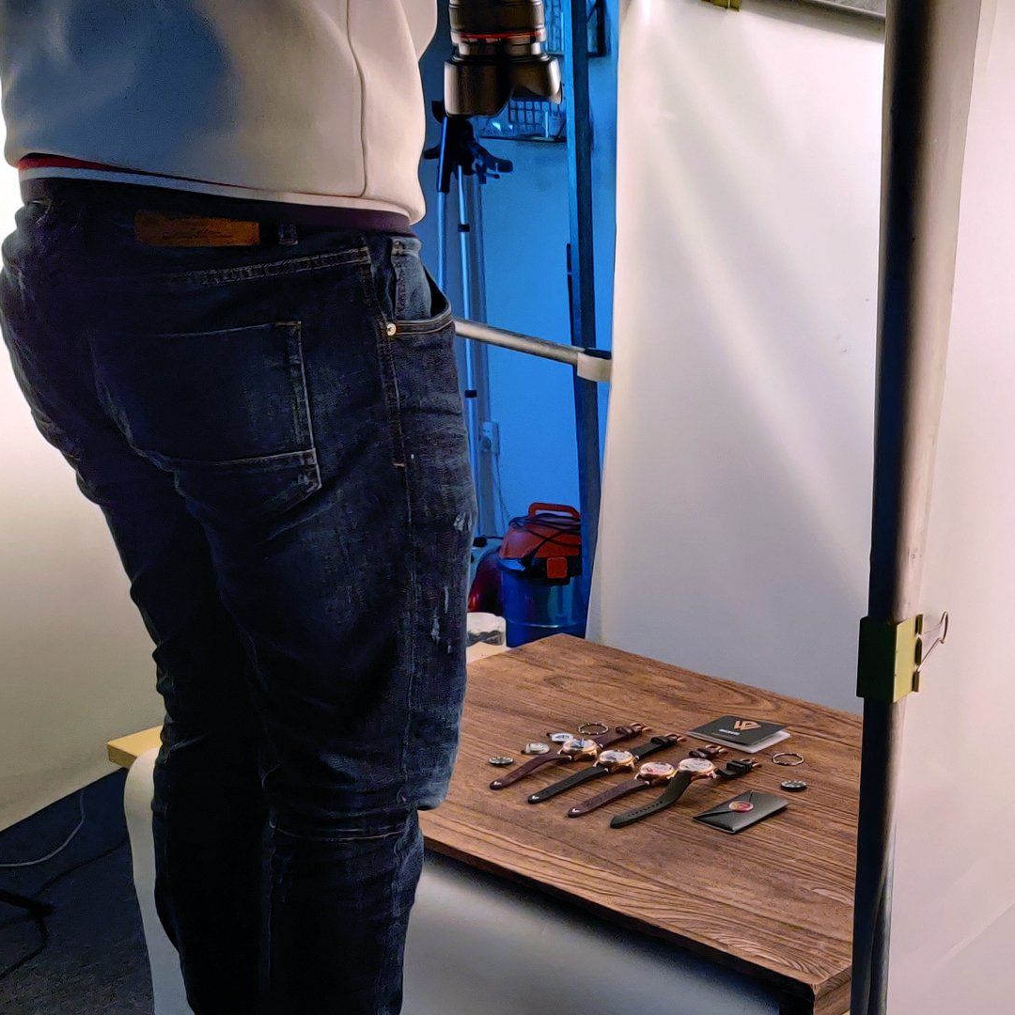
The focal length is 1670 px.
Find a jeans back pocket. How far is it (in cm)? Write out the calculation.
Location: (218, 415)
Endpoints: (99, 335), (319, 488)
Apparent size = sqrt((319 - 99)**2 + (488 - 335)**2) = 268 px
True size ~ 19.5 cm
Depth = focal length * true size / apparent size = 1670 * 19.5 / 268 = 121.5 cm
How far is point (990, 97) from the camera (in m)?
1.11
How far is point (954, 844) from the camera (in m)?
1.21
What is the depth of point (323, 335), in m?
1.21
